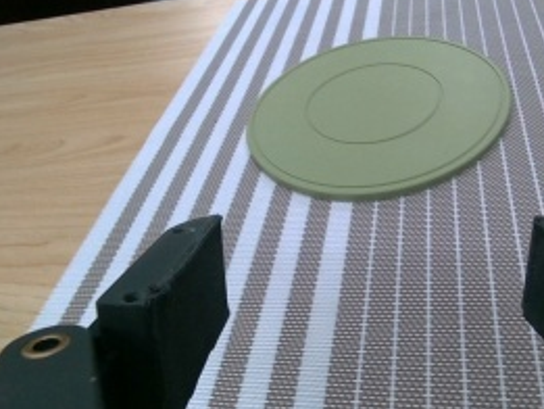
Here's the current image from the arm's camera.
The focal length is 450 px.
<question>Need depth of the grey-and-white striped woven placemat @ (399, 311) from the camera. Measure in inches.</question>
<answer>7.0 inches.</answer>
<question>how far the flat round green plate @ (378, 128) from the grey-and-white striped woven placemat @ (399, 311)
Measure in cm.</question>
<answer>11.8 centimetres.</answer>
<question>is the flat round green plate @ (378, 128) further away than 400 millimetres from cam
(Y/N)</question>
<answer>N.</answer>
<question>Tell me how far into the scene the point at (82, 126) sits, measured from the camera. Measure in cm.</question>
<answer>36.9 centimetres.</answer>
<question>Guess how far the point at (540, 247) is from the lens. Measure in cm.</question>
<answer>8.5 centimetres.</answer>
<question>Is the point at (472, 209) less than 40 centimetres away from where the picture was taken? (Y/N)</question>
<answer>Y.</answer>
